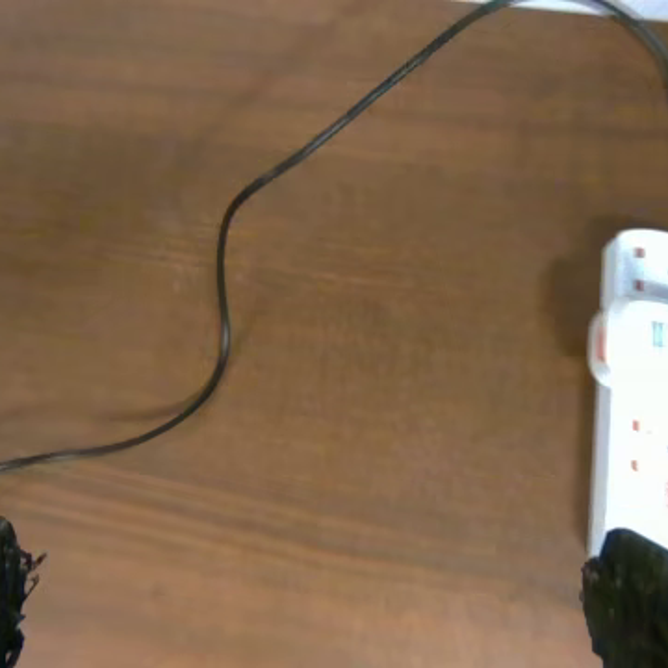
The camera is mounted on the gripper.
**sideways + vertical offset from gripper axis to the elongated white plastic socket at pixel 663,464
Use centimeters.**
Right 19.4 cm and down 13.4 cm

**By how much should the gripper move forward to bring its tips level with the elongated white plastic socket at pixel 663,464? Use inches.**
Approx. 8.0 in

